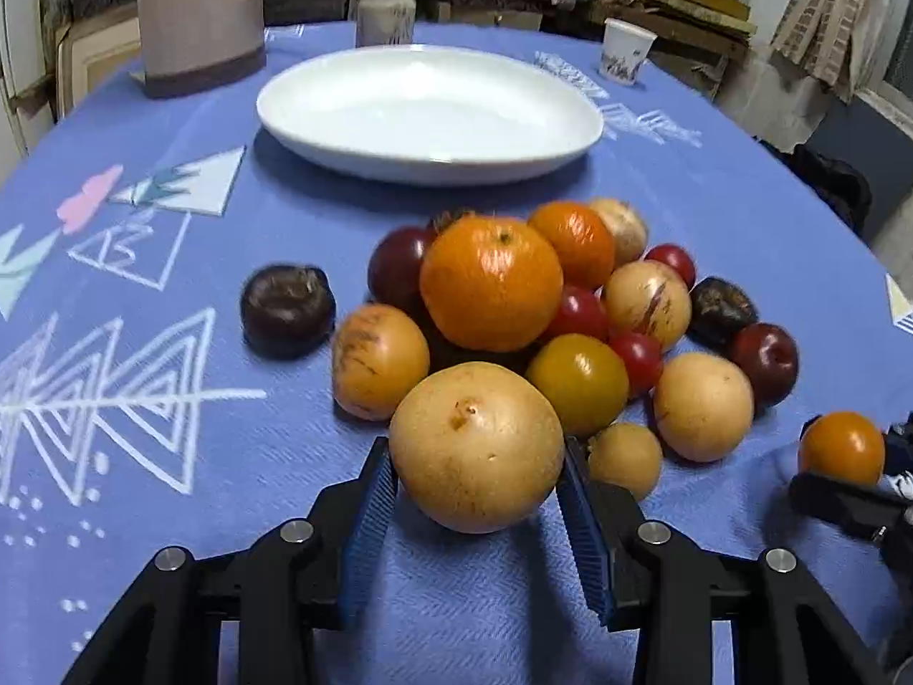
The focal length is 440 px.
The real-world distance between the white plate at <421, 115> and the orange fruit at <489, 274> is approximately 9.8 inches.
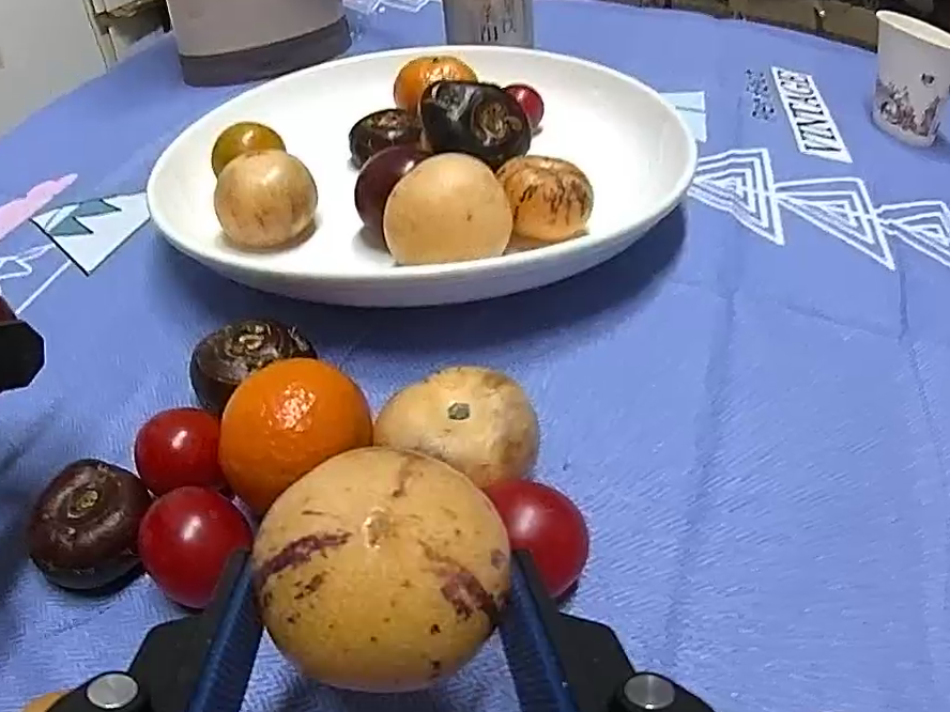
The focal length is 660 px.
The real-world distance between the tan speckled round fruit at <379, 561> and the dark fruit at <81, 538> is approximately 4.4 inches.
